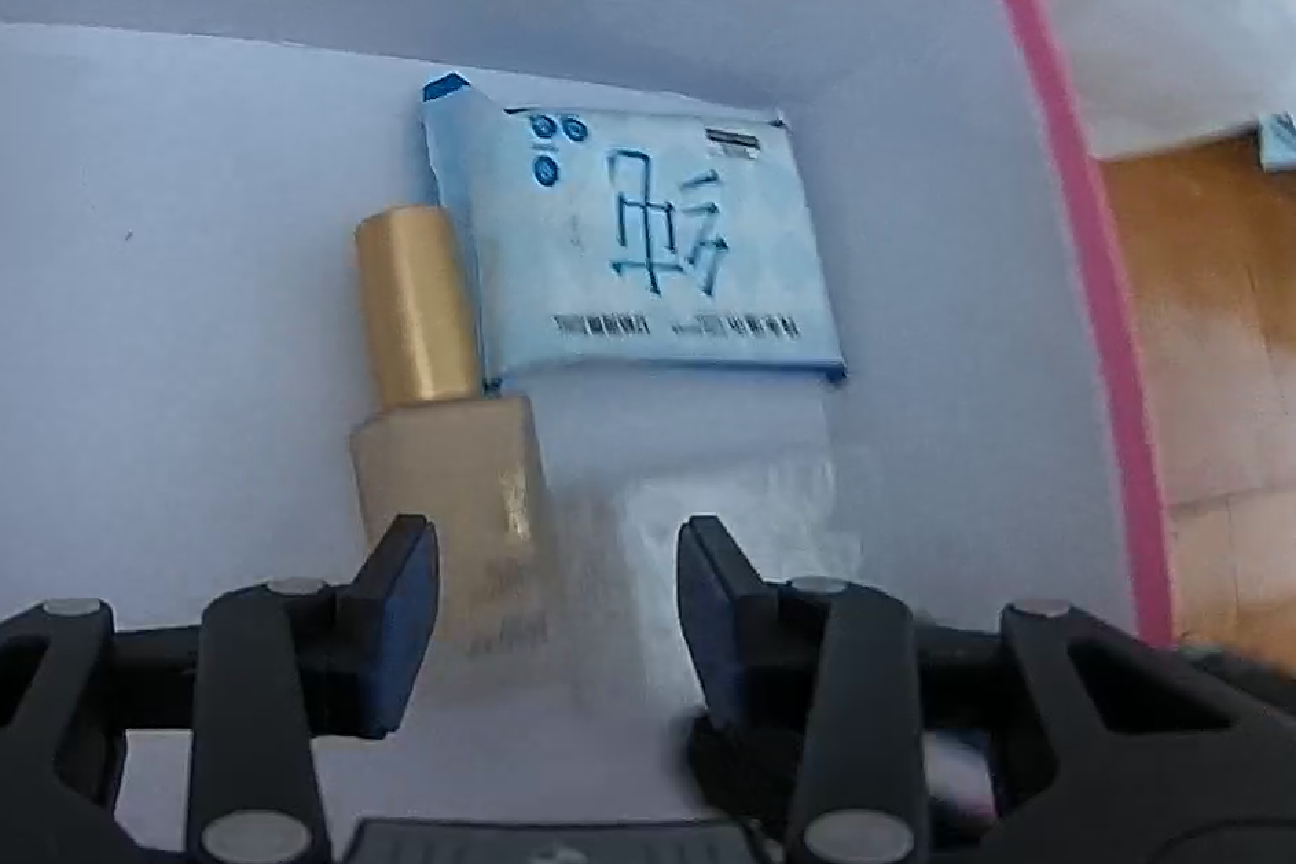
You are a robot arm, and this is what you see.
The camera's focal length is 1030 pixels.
With the camera unmoved, the horizontal direction the gold cap at (417, 319) must move in to be centred is right.
To reach the gold cap at (417, 319), the pale blue tissue pack would have to move horizontally in the image, toward the left.
